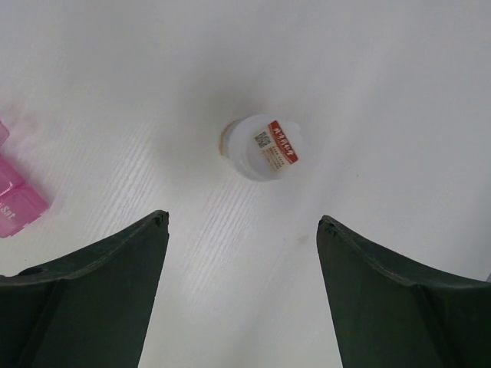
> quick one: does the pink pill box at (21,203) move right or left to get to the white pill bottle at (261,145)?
Right.
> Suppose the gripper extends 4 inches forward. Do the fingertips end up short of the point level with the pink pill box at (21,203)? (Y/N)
N.
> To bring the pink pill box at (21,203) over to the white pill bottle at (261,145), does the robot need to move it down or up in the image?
Up.
